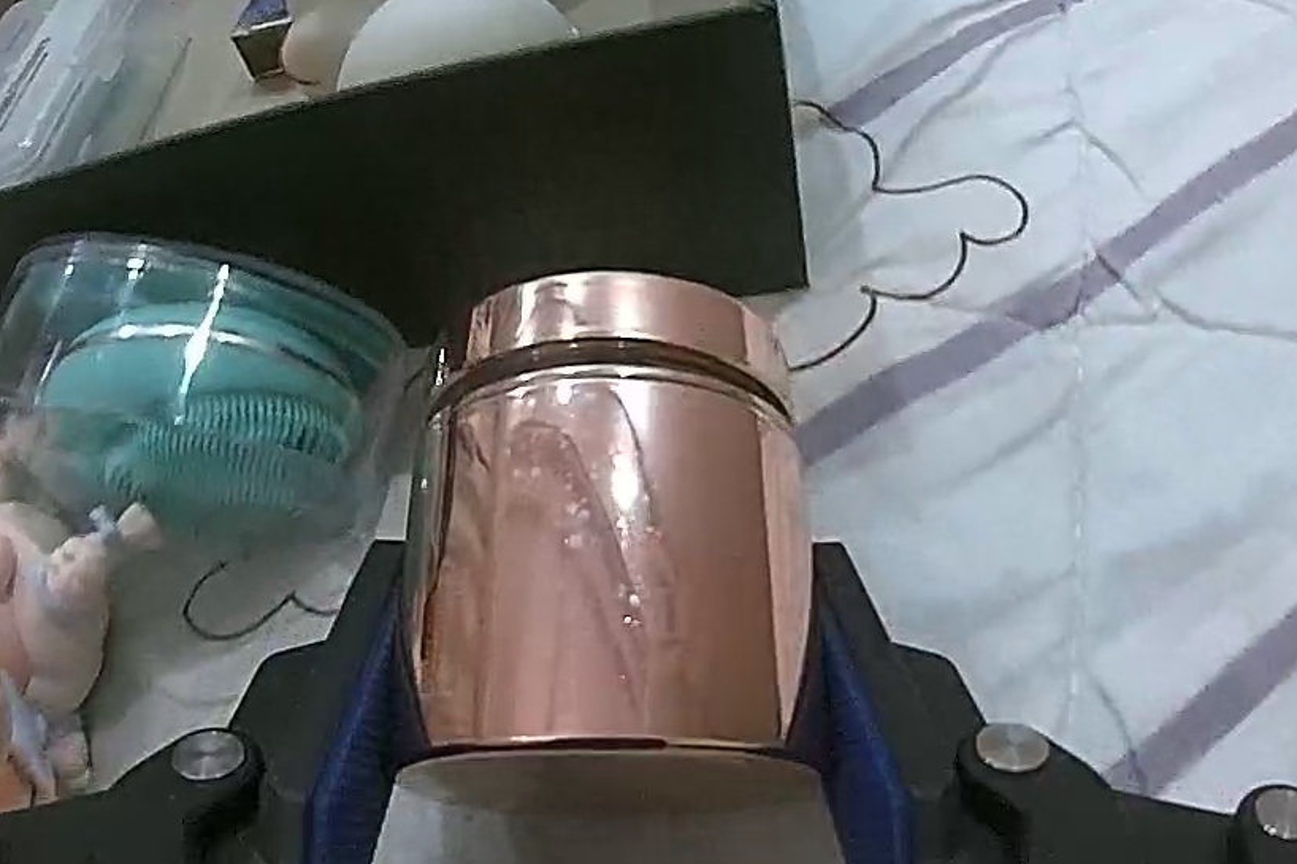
From the image, the width of the shiny rose-gold canister is estimated at 4.2 cm.
The camera depth at the shiny rose-gold canister is 9.1 cm.
